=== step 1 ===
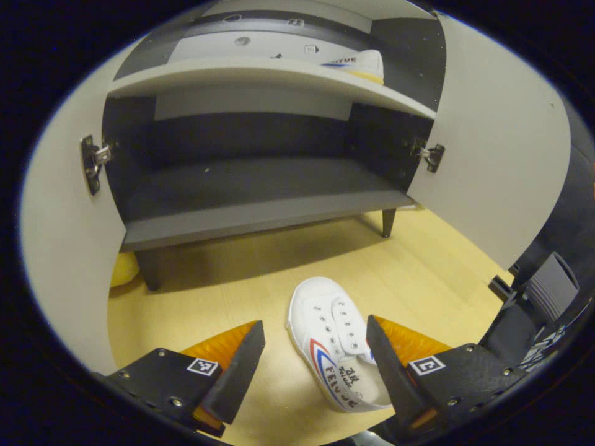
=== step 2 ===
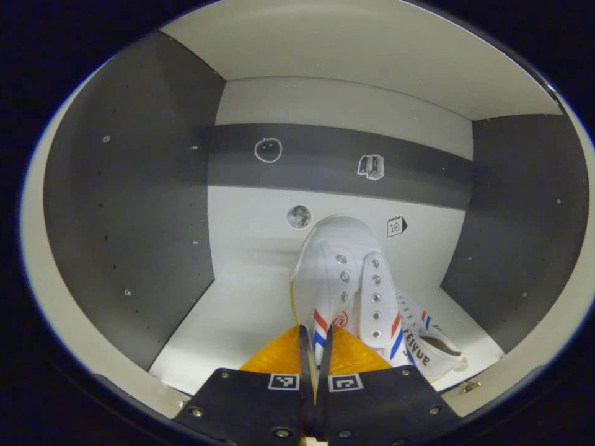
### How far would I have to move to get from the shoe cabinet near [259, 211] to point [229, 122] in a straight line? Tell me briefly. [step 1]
Just about 25.4 cm.

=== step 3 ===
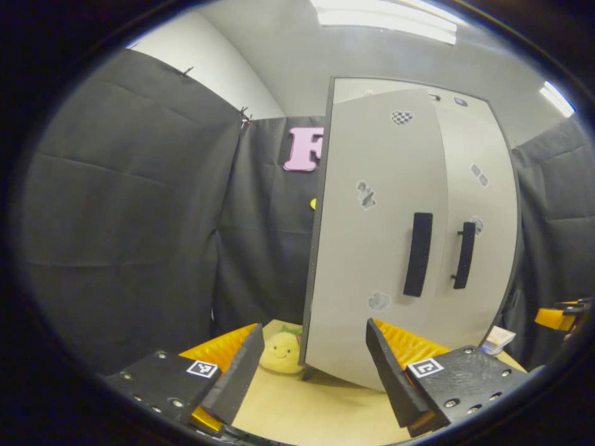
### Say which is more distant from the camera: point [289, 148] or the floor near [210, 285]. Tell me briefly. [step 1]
Point [289, 148] is the more distant one.

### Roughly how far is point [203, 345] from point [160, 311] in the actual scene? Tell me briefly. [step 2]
They're about 7.4 cm apart.

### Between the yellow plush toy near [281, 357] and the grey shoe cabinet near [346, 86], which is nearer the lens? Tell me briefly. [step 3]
The grey shoe cabinet is closer to the camera.

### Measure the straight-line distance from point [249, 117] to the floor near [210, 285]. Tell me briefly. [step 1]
~37.1 cm

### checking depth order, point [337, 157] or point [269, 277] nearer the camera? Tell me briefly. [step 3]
The closer one is point [337, 157].

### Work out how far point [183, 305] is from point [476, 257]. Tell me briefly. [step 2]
~51.7 cm

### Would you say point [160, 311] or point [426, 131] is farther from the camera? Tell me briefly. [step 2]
That would be point [426, 131].

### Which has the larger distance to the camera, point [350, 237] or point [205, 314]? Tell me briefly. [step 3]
Point [205, 314] is farther.

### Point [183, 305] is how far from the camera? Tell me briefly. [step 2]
It's about 22.2 cm away.

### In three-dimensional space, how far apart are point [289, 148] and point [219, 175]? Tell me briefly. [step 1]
Somewhere around 20.0 cm.

